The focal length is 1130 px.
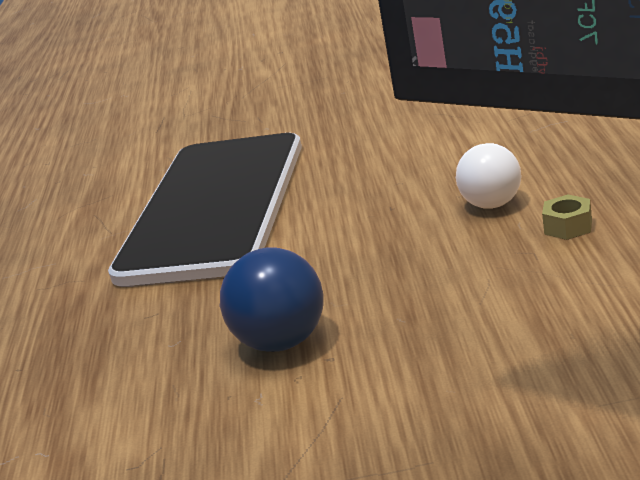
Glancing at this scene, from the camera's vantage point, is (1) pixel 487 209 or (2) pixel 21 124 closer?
(1) pixel 487 209

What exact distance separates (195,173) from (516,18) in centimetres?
31.1

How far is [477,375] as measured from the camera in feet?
1.30

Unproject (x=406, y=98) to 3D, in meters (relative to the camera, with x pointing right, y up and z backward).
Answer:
(0.026, 0.042, -0.337)

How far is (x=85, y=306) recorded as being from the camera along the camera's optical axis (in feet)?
1.63

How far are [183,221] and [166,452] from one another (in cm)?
16.9

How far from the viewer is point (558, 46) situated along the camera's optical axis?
297mm

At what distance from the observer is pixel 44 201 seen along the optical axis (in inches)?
24.19

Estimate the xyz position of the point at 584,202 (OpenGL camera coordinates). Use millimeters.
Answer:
(111, 16, -474)

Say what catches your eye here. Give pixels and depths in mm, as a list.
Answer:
- ball (271,299): 411 mm
- phone (208,211): 542 mm

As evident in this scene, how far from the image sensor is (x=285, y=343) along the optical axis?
420mm

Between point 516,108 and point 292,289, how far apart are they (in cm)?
13.0

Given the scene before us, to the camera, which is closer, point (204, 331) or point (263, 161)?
point (204, 331)

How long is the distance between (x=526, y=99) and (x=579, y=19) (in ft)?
0.10

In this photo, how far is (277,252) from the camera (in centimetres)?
42.3

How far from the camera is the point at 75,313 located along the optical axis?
494 mm

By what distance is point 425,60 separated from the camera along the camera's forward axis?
325mm

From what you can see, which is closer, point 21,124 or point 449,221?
point 449,221
